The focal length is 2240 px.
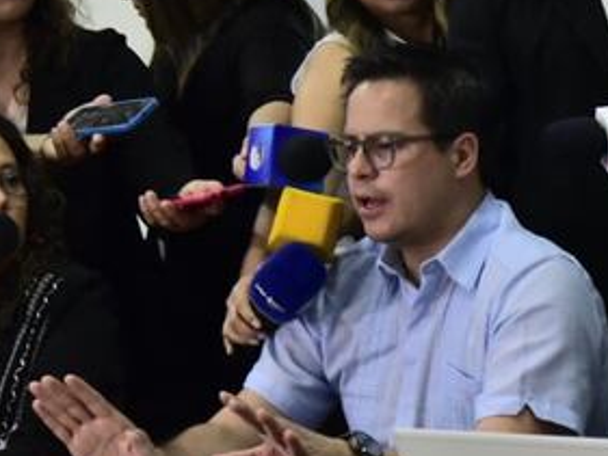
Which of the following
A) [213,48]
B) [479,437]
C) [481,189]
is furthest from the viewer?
[213,48]

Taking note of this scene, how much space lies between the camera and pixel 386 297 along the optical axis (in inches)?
135

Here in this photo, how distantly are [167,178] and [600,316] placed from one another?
3.15 feet

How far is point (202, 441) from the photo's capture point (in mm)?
3368

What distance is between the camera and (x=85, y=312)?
364 cm

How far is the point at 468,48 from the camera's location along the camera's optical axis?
3.80 m

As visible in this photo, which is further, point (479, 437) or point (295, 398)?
point (295, 398)

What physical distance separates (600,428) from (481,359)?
0.66 feet

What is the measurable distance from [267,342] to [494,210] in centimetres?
43

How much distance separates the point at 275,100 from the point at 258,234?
0.25 metres

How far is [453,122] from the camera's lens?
3.34 m

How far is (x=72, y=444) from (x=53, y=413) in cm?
5

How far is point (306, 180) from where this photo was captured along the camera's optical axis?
3.43 metres

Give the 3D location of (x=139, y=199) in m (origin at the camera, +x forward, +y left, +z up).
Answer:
(3.98, 0.29, 0.05)

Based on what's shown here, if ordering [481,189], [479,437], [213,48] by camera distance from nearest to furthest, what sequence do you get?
[479,437] < [481,189] < [213,48]

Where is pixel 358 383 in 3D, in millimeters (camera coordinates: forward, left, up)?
(3431, -83, -238)

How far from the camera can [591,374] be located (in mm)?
3237

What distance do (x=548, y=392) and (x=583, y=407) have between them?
6 centimetres

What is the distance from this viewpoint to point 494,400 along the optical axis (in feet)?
10.5

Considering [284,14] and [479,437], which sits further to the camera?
[284,14]

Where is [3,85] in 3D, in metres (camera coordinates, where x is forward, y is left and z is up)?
(4.19, 0.56, 0.26)

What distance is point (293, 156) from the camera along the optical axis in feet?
11.1

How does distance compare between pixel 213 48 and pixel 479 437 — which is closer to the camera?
pixel 479 437
